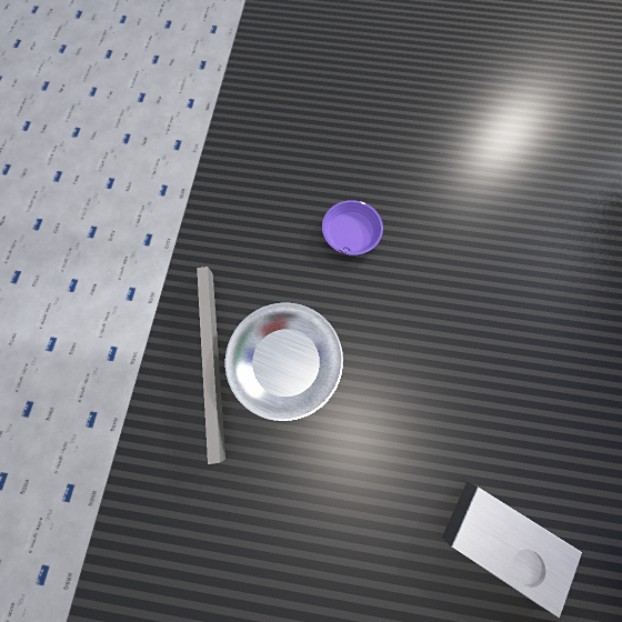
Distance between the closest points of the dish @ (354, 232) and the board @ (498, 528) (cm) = 18.7
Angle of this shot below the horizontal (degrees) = 74
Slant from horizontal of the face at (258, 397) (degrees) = 39
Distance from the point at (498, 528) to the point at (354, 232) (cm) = 23.7
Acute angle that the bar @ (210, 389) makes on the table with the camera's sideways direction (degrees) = 82
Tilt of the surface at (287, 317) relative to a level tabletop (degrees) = 42
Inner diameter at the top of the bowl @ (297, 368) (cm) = 8.3
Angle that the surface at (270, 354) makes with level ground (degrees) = 0
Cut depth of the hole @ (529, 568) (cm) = 0.4
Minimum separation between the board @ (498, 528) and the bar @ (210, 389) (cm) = 16.0
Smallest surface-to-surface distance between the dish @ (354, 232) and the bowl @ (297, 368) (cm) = 5.9
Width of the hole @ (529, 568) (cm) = 2.1
